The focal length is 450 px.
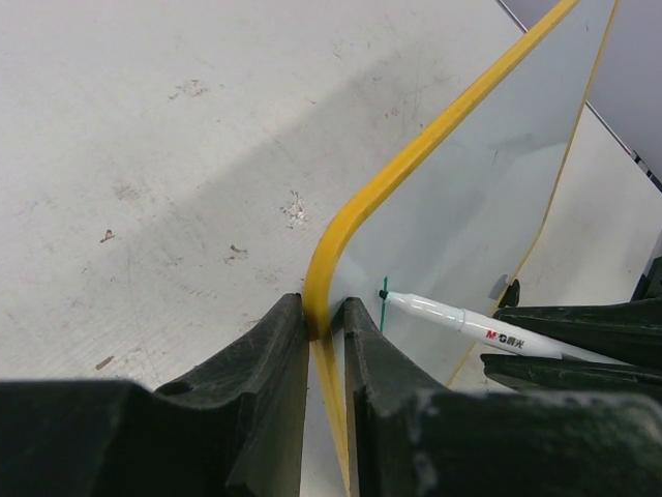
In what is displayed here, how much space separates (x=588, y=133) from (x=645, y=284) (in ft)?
0.76

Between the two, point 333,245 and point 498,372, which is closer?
point 333,245

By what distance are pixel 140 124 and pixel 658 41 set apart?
2.321 feet

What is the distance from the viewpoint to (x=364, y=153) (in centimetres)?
46.1

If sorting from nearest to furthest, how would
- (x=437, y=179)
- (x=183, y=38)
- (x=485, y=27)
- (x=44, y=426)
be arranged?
(x=44, y=426) < (x=437, y=179) < (x=183, y=38) < (x=485, y=27)

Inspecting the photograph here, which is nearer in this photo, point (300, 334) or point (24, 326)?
point (300, 334)

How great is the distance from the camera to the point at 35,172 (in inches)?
12.89

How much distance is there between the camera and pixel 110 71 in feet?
1.24

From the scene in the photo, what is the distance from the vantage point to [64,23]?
1.236 feet

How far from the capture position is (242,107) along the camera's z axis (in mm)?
420

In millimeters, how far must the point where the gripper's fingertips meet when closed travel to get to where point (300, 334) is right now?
31

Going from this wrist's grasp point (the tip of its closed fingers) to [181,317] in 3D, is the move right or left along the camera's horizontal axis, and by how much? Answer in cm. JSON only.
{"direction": "left", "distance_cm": 10.8}

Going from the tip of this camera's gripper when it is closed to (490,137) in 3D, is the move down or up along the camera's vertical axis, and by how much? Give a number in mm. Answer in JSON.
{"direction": "up", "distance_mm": 69}

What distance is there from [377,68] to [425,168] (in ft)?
1.31

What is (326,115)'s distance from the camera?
0.46 meters

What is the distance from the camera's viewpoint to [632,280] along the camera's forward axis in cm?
57.3

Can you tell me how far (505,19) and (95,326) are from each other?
26.81 inches

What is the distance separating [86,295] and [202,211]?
106mm

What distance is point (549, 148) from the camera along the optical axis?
323 mm

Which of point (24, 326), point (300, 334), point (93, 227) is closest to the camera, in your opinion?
point (300, 334)

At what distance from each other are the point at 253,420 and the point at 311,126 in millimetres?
410

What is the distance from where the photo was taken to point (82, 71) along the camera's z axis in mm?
369

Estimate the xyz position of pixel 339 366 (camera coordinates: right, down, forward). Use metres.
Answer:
(0.003, 0.040, 0.153)

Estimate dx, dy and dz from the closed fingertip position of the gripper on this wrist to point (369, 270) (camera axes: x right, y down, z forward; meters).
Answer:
(0.016, -0.011, 0.002)

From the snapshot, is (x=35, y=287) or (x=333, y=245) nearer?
(x=333, y=245)

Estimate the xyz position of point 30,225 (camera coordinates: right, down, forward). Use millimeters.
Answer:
(-210, -16, 314)

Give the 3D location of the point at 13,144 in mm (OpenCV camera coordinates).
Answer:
(-231, -76, 328)
